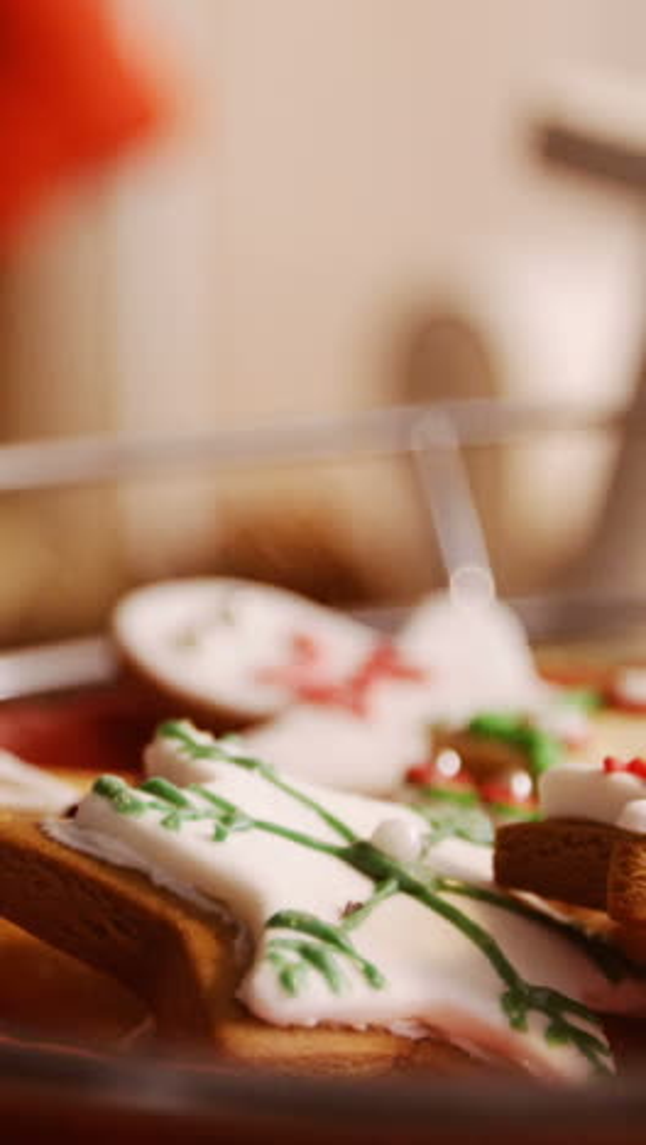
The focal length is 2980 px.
Input: If I'm looking through this camera, how far away is the green icing sprig at x=368, y=864?
Output: 39.6 cm
Input: Of the cookie with red decoration at x=245, y=649 and the point at x=402, y=979, which is a longer way from the camera?
Output: the cookie with red decoration at x=245, y=649
Input: Camera-to-green icing leaf at x=519, y=740 range?
Output: 46.7 cm
Input: The point at x=356, y=857 and the point at x=451, y=727: which of them is farther from the lens?
Output: the point at x=451, y=727
